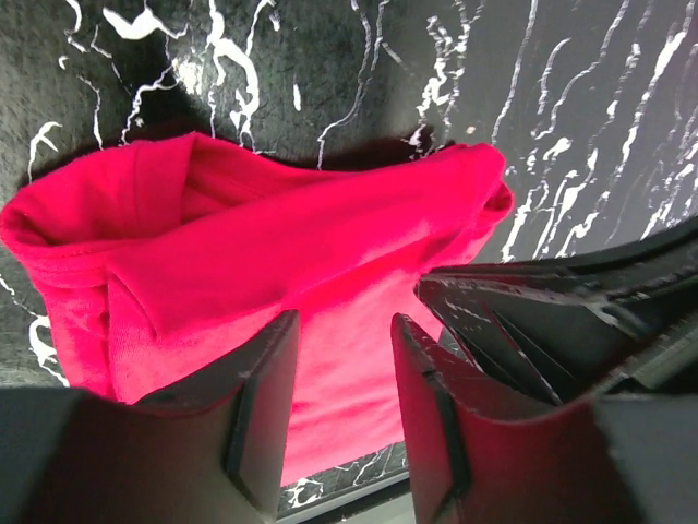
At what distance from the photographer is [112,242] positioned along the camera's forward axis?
0.145m

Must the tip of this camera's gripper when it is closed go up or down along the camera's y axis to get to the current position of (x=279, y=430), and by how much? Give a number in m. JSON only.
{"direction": "down", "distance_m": 0.026}

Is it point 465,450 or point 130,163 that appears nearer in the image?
point 465,450

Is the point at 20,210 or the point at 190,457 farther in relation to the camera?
the point at 20,210

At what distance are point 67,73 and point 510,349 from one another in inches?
7.25

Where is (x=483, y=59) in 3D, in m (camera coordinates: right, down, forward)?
(0.067, -0.103, 0.211)

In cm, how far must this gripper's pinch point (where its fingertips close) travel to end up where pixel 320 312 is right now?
3.7

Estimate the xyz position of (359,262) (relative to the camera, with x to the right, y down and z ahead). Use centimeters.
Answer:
(0.4, -0.1, 17.4)

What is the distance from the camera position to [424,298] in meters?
0.196

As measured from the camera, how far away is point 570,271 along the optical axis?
0.520 feet

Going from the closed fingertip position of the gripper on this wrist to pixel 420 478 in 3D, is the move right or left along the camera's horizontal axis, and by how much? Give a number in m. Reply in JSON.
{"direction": "right", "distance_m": 0.019}

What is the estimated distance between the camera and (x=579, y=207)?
0.316 metres

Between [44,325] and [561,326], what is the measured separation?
0.197 meters

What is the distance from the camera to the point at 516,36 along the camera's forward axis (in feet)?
0.702

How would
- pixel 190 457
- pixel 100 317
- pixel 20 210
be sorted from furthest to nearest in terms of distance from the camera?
pixel 100 317 > pixel 20 210 > pixel 190 457

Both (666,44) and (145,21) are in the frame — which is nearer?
(145,21)

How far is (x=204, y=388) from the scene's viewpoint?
0.079 m

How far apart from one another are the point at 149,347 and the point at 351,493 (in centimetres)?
26.7

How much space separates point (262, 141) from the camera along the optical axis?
177 mm

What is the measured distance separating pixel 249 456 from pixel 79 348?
11.7 cm

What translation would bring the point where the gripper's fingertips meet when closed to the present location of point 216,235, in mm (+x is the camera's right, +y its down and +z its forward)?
(-46, -30, 1)

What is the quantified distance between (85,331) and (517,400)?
0.504 feet

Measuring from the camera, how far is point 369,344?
0.714ft

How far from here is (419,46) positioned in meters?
0.191

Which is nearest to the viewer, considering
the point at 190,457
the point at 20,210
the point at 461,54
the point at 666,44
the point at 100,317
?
the point at 190,457

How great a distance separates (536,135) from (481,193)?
0.262 ft

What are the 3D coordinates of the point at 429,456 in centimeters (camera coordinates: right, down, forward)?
(1.7, 4.1, 9.1)
